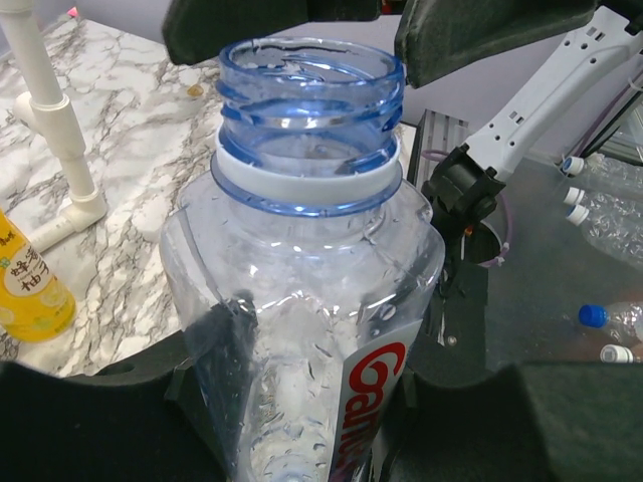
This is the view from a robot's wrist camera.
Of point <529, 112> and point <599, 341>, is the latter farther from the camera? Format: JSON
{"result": true}
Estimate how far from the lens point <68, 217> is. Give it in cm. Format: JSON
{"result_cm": 47.4}
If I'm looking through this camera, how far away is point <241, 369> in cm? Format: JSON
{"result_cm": 6.6}
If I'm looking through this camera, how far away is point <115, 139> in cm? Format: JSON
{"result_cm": 60.1}
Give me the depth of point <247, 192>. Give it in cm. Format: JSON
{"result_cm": 6.0}
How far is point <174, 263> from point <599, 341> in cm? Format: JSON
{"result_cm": 64.7}
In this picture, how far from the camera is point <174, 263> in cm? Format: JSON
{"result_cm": 6.6}
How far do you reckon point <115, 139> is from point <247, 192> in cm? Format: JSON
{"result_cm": 64.4}
